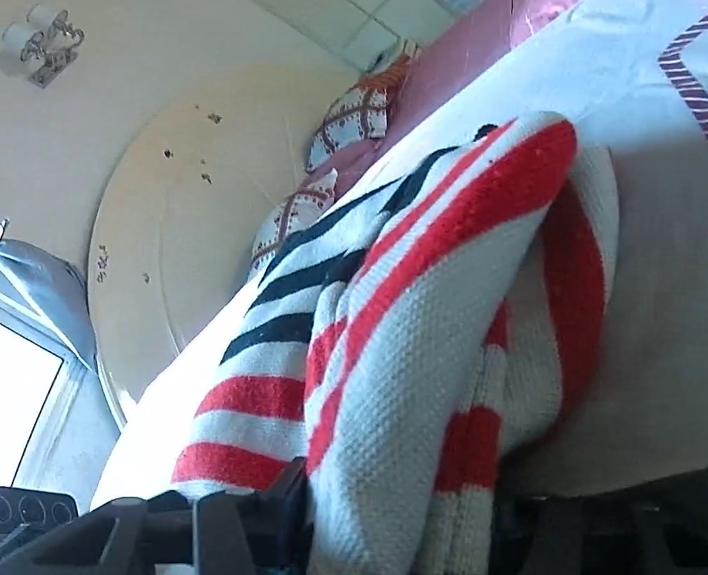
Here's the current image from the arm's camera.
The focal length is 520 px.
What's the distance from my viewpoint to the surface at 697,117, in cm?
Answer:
I'd say 14 cm.
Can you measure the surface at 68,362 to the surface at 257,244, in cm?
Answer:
approx 66 cm
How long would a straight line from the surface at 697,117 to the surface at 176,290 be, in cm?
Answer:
About 154 cm, straight-line.
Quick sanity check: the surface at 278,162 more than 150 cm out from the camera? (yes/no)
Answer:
Yes
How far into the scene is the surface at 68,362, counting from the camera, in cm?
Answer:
Roughly 136 cm from the viewpoint.
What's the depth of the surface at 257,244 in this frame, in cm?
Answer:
Depth: 149 cm.
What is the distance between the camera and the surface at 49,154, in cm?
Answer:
Its depth is about 152 cm.
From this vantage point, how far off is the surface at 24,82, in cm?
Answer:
Roughly 154 cm from the viewpoint.
